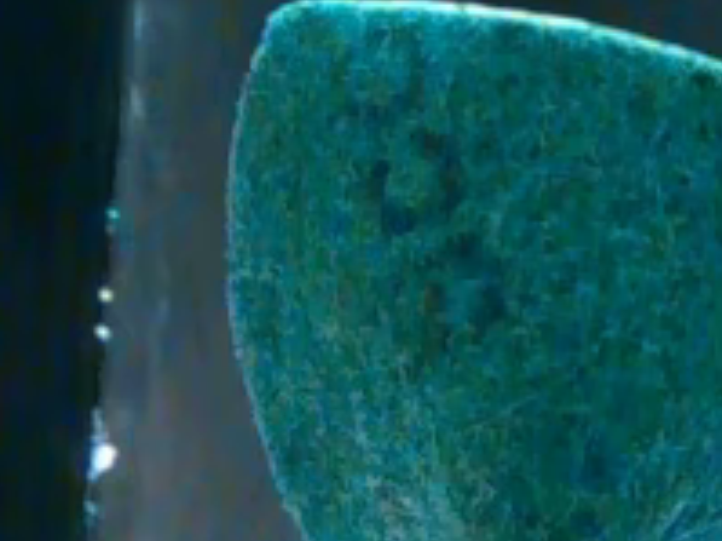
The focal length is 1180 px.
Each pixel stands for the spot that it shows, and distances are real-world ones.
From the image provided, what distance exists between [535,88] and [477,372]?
0.85 inches

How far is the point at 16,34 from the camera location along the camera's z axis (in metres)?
0.166

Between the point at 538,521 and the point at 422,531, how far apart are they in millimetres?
13

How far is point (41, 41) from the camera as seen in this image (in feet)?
0.562

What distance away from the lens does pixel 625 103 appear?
8.6cm

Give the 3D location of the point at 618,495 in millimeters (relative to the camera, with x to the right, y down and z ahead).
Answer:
(19, 16, 84)

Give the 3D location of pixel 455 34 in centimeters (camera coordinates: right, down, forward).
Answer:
(0.7, -1.8, 8.9)

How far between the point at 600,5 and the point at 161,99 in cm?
6.9

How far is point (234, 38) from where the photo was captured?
185 mm

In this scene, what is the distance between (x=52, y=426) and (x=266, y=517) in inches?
1.38

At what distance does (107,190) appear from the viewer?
189 mm

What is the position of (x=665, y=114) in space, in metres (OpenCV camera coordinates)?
(0.023, -0.012, 0.086)

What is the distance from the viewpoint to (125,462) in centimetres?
19.4

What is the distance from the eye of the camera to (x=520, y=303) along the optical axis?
8.7cm

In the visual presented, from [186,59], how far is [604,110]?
11.1 centimetres

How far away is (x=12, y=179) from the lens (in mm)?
169

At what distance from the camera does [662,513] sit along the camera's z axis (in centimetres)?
8.5

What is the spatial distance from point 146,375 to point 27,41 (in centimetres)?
5.5
